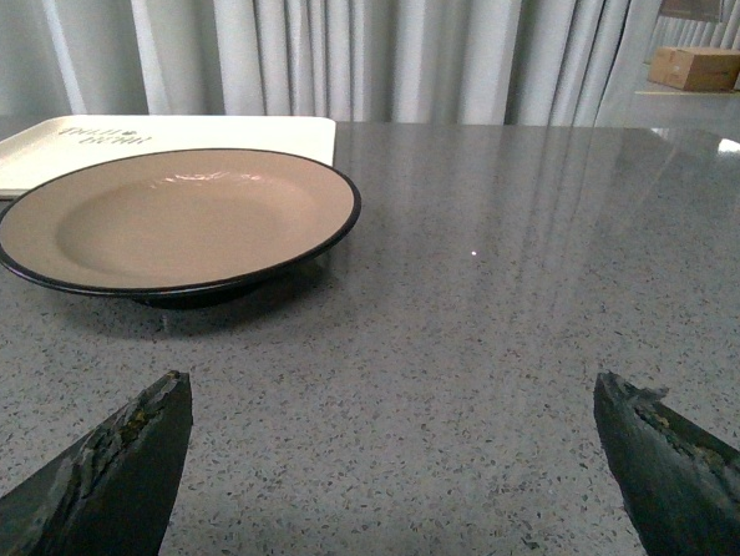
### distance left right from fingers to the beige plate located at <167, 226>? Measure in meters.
left: 0.13 meters

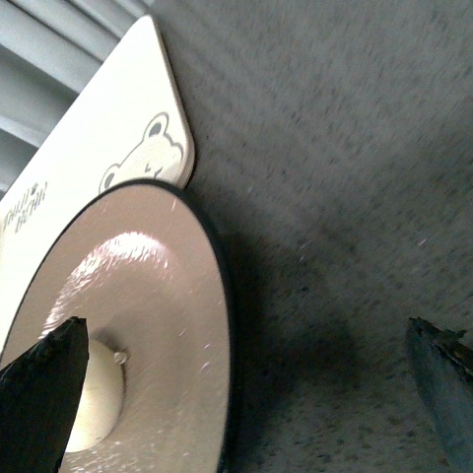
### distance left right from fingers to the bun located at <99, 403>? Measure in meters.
left: 0.06 meters

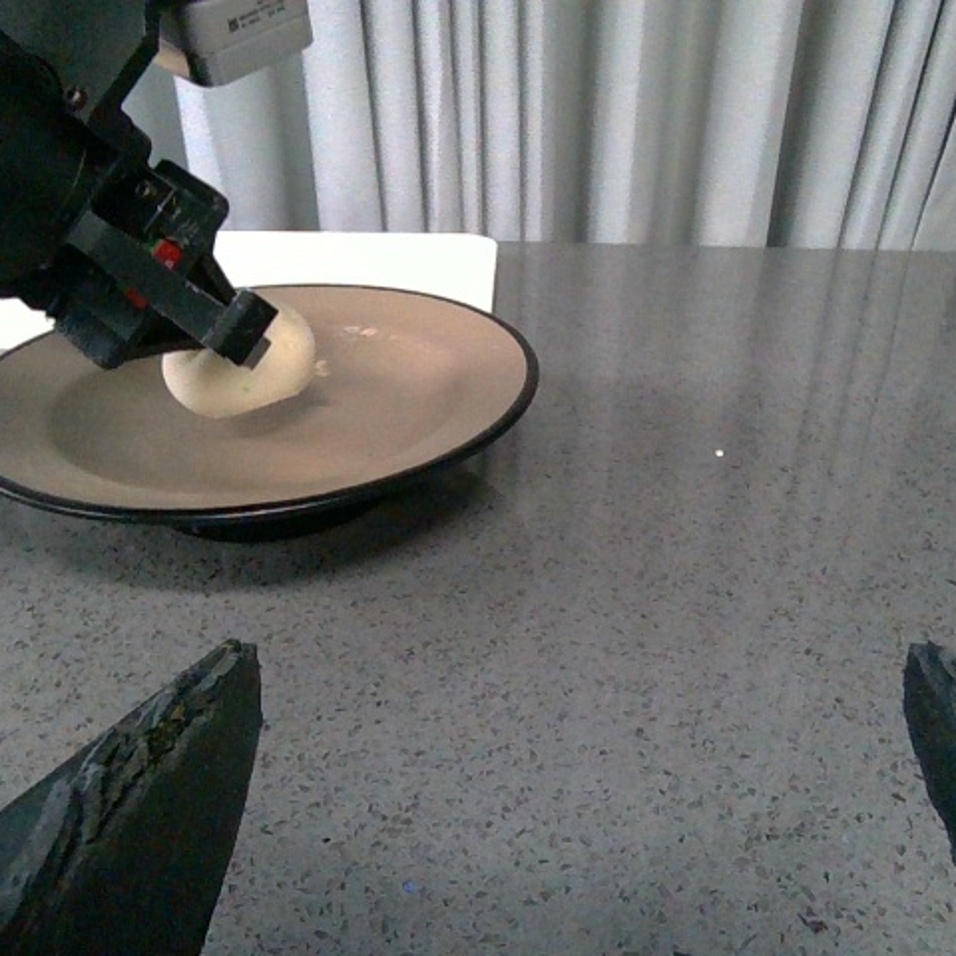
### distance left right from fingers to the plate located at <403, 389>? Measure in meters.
left: 0.05 meters

